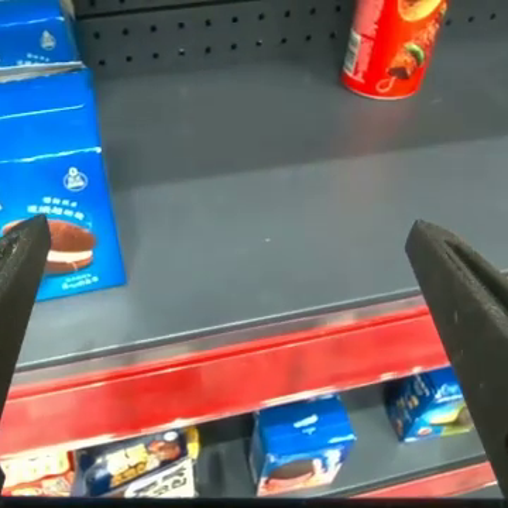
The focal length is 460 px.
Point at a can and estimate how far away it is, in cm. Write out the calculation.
Location: (397, 26)
Endpoints: (350, 35), (429, 54)
Size in the image = √((429 - 350)² + (54 - 35)²) = 81 px
Actual size ≈ 6.3 cm
Distance = focal length × actual size / size in the image = 460 × 6.3 / 81 = 35.8 cm
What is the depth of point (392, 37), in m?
0.350
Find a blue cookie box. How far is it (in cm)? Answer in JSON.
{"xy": [302, 429], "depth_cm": 48.1}
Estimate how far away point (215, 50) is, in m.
0.421
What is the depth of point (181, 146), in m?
0.343
